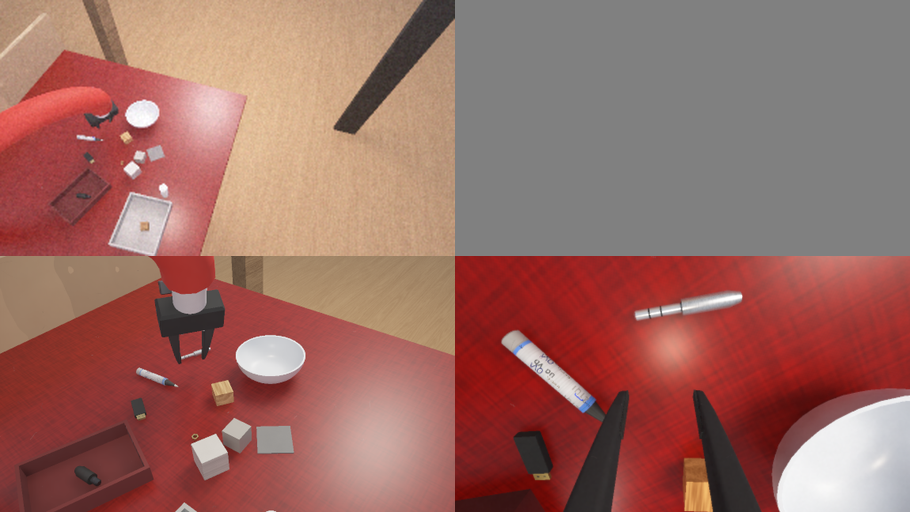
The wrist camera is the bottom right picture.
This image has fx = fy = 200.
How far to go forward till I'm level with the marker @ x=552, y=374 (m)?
Counting only the direction the gripper points, the marker @ x=552, y=374 is ahead of the jaw tips by 0.02 m.
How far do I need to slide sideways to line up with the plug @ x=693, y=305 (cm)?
Measured left/right from the fingertips, the plug @ x=693, y=305 sits 2 cm right.
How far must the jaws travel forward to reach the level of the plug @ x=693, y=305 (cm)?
The gripper's remaining advance to be level with the plug @ x=693, y=305 is 3 cm.
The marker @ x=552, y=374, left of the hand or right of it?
The side of the gripper that the marker @ x=552, y=374 is on is the left.
